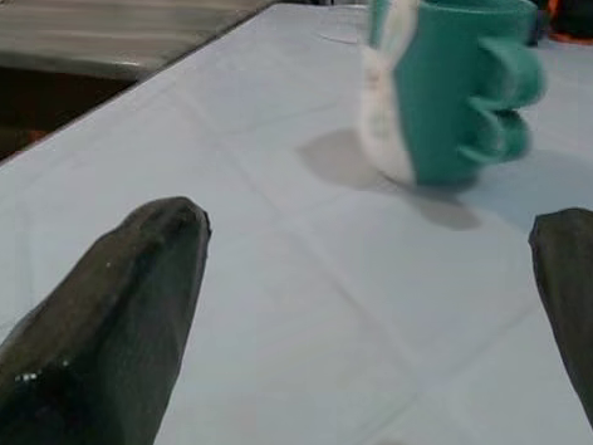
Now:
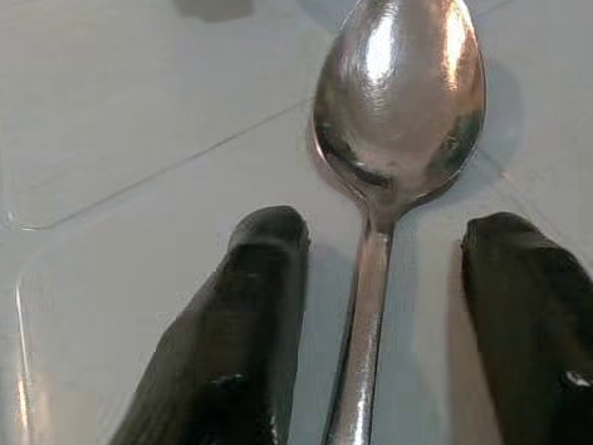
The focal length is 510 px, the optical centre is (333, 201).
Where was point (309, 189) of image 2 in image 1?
out of view
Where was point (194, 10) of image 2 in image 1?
[437, 219]
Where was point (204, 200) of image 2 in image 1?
[535, 354]
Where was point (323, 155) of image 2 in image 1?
out of view
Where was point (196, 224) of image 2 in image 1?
[540, 370]
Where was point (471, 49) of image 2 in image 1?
out of view
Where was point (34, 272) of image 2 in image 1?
[455, 400]
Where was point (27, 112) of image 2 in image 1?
[369, 288]
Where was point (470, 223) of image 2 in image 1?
on the gripper
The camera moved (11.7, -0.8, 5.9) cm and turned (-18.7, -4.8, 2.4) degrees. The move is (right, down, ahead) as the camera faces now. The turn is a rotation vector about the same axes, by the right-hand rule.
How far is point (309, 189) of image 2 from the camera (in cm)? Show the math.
Match in image 1: out of view, so can't triangulate
Depth by eye ≈ 11.9 cm
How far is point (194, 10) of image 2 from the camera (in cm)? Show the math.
Match in image 1: (437, 219)
Lens distortion: small
Without the rotation = (437, 219) rotated by (18.7, 4.8, -2.4) degrees = (486, 41)
Shift in x = 486 − 194 = 292 px
Pixels from centre = 486 − 333 = 153 px
Depth = (focal length × move right − pixels from centre × move ahead) / shift = (510 × 11.7 − 153 × 5.9) / 292 = (5967 − 902.7) / 292 = 5064.3 / 292 = 17.3 cm
